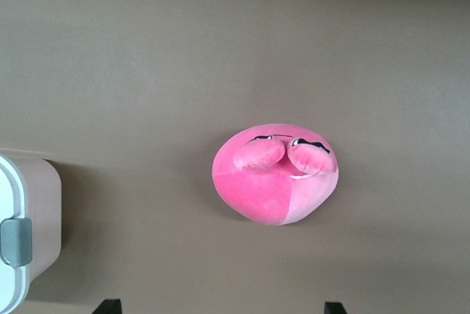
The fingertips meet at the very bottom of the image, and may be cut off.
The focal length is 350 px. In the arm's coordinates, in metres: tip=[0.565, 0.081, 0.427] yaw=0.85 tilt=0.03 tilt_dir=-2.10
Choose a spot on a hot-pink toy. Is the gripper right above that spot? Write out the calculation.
Hot-pink toy: pixel (275, 173)
Spot straight below the gripper: (245, 202)
Error right in the image: about 0.040 m
Error up in the image: about 0.043 m
Image right, in the arm's axes = (cos(yaw), sin(yaw)) = (cos(0.85), sin(0.85)) = (0.660, 0.751)
Image up, in the arm's axes = (-sin(yaw), cos(yaw)) = (-0.751, 0.660)
Move = error right * image right + error up * image up = 0.040 * (0.660, 0.751) + 0.043 * (-0.751, 0.660) = (-0.006, 0.058) m
Goal = tip + move = (0.565, 0.081) + (-0.006, 0.058) = (0.559, 0.139) m
Distance to move = sqrt((-0.006)^2 + 0.058^2) = 0.058 m
Lined up (within 0.02 m)? 0.058 >= 0.02, so no
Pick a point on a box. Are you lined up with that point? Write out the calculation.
Box: pixel (11, 193)
Spot straight below the gripper: (245, 202)
Error right in the image: about -0.303 m
Error up in the image: about 0.020 m
Image right, in the arm's axes = (cos(yaw), sin(yaw)) = (cos(0.85), sin(0.85)) = (0.660, 0.751)
Image up, in the arm's axes = (-sin(yaw), cos(yaw)) = (-0.751, 0.660)
Move = error right * image right + error up * image up = -0.303 * (0.660, 0.751) + 0.020 * (-0.751, 0.660) = (-0.215, -0.214) m
Goal = tip + move = (0.565, 0.081) + (-0.215, -0.214) = (0.350, -0.133) m
Distance to move = sqrt((-0.215)^2 + (-0.214)^2) = 0.303 m
Lined up (within 0.02 m)? 0.303 >= 0.02, so no
